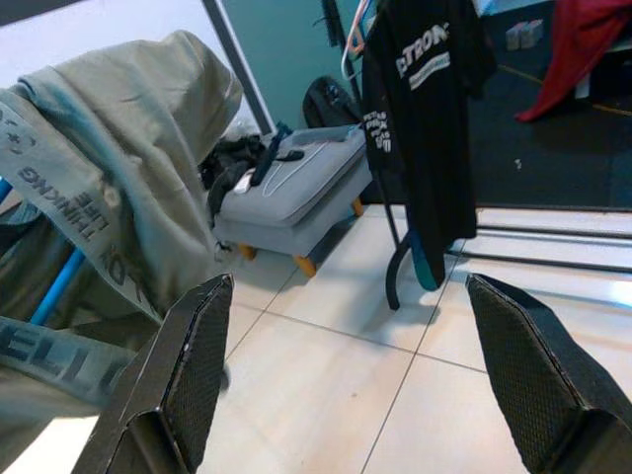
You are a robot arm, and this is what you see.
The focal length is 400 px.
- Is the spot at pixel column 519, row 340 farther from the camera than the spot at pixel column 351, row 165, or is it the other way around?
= spot at pixel column 351, row 165
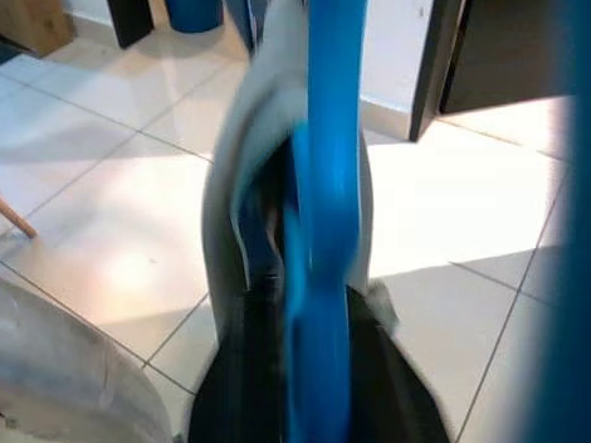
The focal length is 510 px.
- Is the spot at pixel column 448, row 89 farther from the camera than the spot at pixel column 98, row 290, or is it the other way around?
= spot at pixel column 448, row 89
